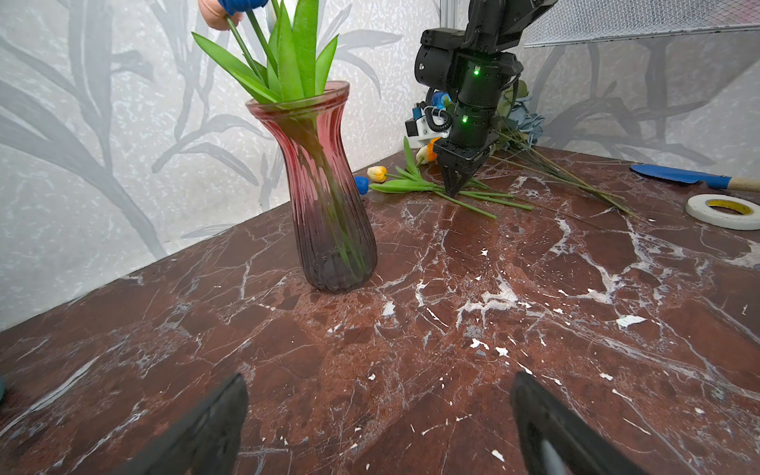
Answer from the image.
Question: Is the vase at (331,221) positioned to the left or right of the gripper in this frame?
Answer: Pretty sure it's left.

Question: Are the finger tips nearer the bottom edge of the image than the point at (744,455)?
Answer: No.

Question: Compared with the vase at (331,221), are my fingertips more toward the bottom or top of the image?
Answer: The fingertips are nearer the bottom of the image than the vase at (331,221).

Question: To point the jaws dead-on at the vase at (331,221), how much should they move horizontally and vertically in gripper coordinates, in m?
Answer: You'd move 0.050 m to the left and 0.034 m down.

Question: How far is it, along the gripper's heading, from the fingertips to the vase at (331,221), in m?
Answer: Looks like 0.216 m.

